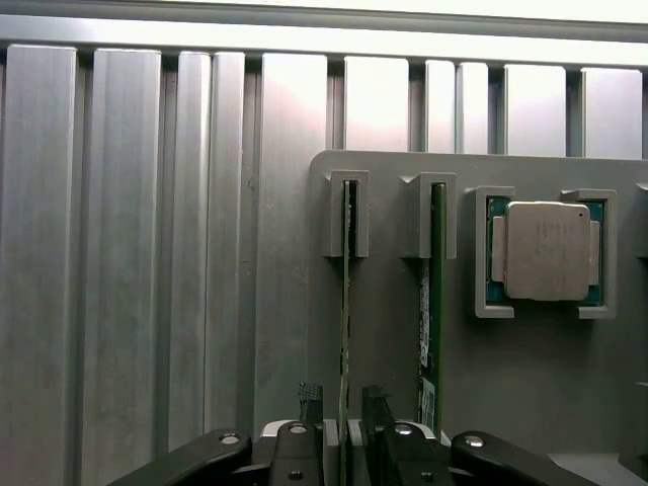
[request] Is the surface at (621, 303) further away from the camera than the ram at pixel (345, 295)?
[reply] Yes
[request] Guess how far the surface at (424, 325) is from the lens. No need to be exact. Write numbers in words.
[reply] Seventeen centimetres
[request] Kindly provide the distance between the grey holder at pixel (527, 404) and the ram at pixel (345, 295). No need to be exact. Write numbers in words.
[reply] Ten centimetres
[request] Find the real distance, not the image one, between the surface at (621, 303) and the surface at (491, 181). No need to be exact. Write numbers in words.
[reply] Nine centimetres
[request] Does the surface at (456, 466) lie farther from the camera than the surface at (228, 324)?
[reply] No
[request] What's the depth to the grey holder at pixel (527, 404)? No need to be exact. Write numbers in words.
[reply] Nineteen centimetres
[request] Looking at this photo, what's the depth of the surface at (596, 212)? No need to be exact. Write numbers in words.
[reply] Eighteen centimetres
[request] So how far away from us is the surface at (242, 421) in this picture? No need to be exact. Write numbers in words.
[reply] Nineteen centimetres
